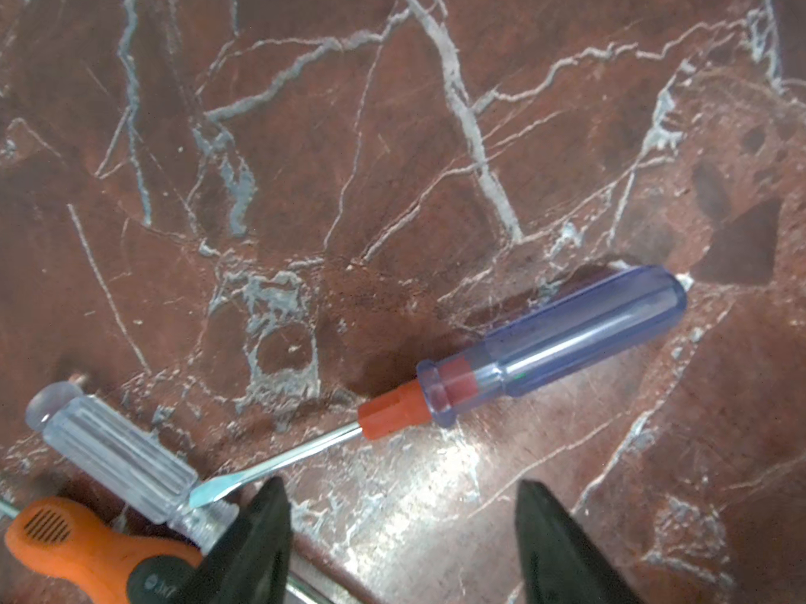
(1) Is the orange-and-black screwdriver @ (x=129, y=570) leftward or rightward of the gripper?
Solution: That's left.
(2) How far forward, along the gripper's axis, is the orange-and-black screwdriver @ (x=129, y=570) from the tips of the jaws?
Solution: Close to 0.011 m.
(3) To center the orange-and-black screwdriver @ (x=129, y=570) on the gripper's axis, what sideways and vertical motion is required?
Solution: Move the gripper 0.087 m to the left and 0.047 m down.
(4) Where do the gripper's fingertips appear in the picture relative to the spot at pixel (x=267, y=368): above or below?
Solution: In the picture, the gripper's fingertips are below the spot at pixel (x=267, y=368).
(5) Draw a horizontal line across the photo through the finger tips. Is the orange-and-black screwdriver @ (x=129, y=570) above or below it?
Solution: In the photo, the orange-and-black screwdriver @ (x=129, y=570) is below the finger tips.
